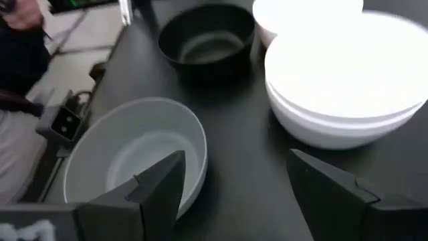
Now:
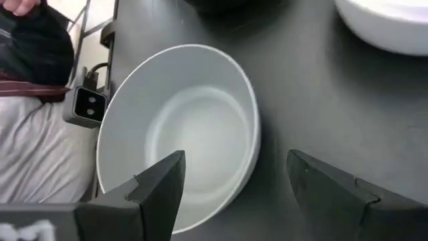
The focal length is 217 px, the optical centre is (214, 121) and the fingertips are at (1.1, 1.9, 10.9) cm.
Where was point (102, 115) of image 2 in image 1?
[74, 135]
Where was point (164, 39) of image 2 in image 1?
[148, 87]
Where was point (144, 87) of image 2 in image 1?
[124, 122]
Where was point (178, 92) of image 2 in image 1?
[147, 133]
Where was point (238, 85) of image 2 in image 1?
[196, 137]
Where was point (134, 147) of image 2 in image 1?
[99, 170]
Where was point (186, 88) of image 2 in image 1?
[154, 131]
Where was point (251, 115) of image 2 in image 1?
[201, 157]
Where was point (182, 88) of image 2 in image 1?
[152, 131]
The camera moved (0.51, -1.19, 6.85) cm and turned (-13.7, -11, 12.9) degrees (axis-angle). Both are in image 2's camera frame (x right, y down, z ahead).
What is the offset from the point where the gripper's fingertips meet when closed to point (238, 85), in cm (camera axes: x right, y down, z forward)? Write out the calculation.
In image 1: (196, 137)
Lens distortion: small
Without the rotation = (196, 137) rotated by (13.7, 11, -12.9) degrees = (236, 84)
Parallax in x = 236 - 238 = -2 px, too small to triangulate
Depth ~ 19.3 cm
Right of the camera = (x - centre x) * depth / focal length = (238 - 214) * 19.3 / 217 = 2.1 cm
Down from the camera = (y - centre y) * depth / focal length = (85 - 121) * 19.3 / 217 = -3.2 cm
From the fingertips = (right, down, depth) - fingertips = (2.1, -3.2, 19.3) - (1.1, 1.9, 10.9) = (1.0, -5.1, 8.4) cm
Is that point where the fingertips would close? no
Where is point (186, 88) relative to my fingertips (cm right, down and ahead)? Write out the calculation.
In image 1: (154, 131)
Lens distortion: small
Without the rotation = (154, 131) rotated by (13.7, 11, -12.9) degrees = (194, 88)
Parallax in x = 194 - 186 = 8 px, too small to triangulate
Depth ~ 24.2 cm
Right of the camera = (x - centre x) * depth / focal length = (186 - 214) * 24.2 / 217 = -3.1 cm
Down from the camera = (y - centre y) * depth / focal length = (88 - 121) * 24.2 / 217 = -3.7 cm
From the fingertips = (right, down, depth) - fingertips = (-3.1, -3.7, 24.2) - (1.1, 1.9, 10.9) = (-4.2, -5.6, 13.3) cm
Is that point where the fingertips would close? no
